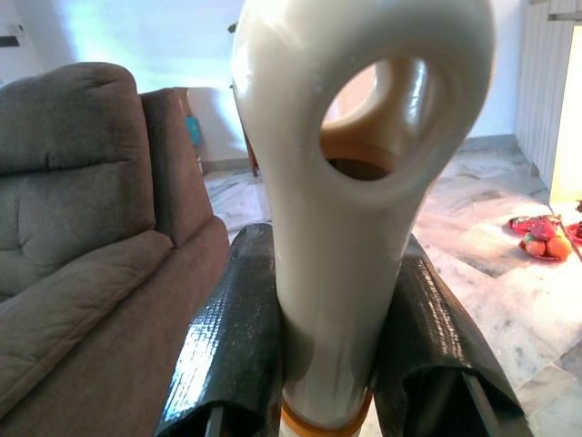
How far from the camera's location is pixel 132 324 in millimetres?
763

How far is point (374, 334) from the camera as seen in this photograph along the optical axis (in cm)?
6.7

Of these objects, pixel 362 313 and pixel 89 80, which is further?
pixel 89 80

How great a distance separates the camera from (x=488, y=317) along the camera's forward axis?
1.102 m

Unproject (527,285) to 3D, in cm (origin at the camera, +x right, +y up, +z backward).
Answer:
(74.9, -22.7, -119.2)

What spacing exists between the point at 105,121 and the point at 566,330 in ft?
4.142

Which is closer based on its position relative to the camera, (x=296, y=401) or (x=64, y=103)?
(x=296, y=401)

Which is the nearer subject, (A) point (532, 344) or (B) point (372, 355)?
(B) point (372, 355)

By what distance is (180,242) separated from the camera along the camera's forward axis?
0.909 meters

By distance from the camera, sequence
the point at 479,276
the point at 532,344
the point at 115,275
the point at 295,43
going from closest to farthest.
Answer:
the point at 295,43 < the point at 115,275 < the point at 532,344 < the point at 479,276

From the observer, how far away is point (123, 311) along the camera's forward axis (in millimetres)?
752

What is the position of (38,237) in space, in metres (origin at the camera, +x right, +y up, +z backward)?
(-0.580, -0.051, -0.841)

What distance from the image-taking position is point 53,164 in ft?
2.681

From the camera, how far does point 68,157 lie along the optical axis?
80.1 cm

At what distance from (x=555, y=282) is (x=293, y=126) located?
140.2cm

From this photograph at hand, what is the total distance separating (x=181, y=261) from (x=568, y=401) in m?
0.938

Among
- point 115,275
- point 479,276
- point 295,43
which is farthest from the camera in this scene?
point 479,276

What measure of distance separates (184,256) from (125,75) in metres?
0.431

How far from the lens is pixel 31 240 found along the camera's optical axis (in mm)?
855

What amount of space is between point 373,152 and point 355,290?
2.6 cm

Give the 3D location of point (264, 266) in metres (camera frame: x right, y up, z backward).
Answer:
(-0.006, -0.010, -0.070)

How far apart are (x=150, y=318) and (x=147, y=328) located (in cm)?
2.1

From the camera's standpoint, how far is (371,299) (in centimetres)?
6.2
